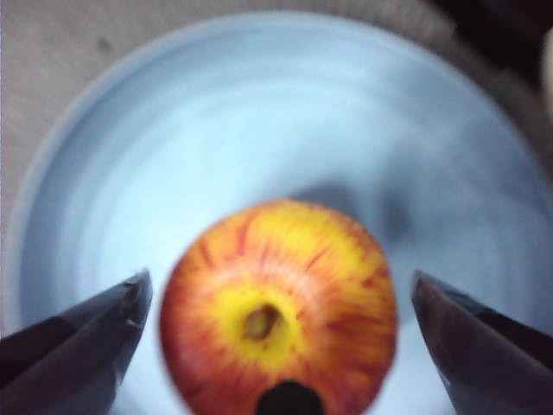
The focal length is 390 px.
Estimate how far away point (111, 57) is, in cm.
15.8
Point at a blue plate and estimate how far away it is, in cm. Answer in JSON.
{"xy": [238, 111], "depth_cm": 15.3}
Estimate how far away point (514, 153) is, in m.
0.142
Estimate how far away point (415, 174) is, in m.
0.148
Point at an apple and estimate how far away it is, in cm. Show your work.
Pixel: (279, 296)
Edge pixels: (162, 307), (396, 307)
Size in the image = 396 - 162 = 234 px
Actual size ≈ 5.8 cm
Distance = focal length · actual size / size in the image = 390 · 5.8 / 234 = 9.7 cm
